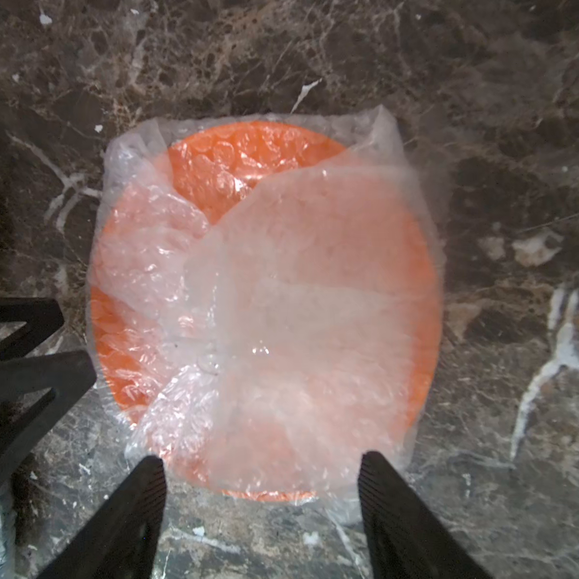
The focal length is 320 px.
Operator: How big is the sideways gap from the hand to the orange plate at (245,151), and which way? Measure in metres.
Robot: left: 0.007 metres
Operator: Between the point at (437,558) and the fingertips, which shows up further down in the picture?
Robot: the point at (437,558)
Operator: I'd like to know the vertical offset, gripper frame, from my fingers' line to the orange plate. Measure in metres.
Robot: up: 0.076 metres
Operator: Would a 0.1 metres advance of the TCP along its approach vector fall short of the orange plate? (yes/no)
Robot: no
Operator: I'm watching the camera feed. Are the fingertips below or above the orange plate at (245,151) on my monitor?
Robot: below
